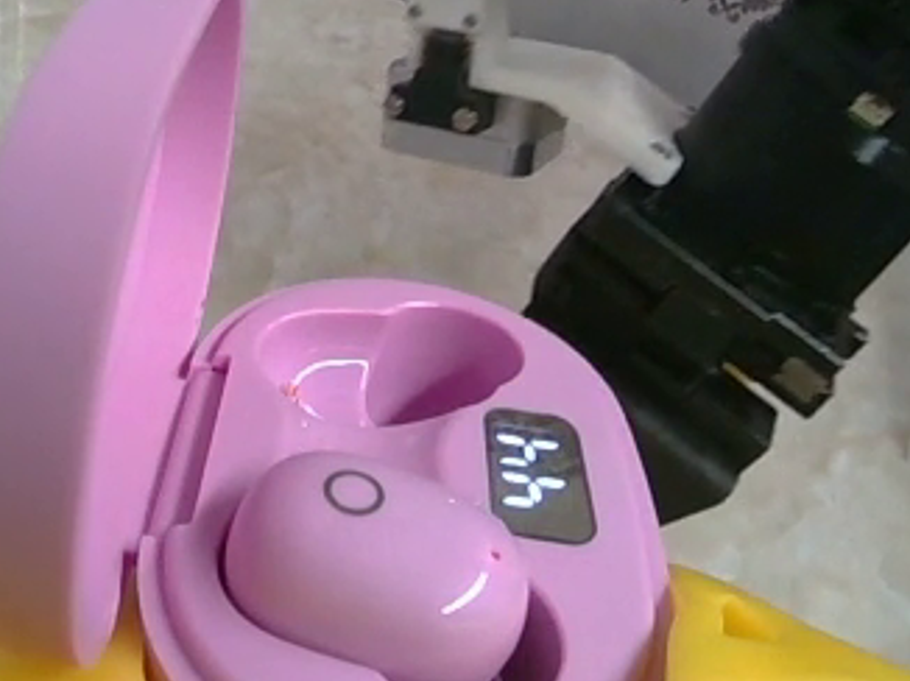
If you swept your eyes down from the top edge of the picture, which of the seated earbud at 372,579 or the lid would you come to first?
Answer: the lid
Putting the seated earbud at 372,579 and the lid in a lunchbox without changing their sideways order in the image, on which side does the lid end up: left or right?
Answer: left
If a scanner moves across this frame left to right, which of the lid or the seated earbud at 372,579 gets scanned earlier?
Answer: the lid
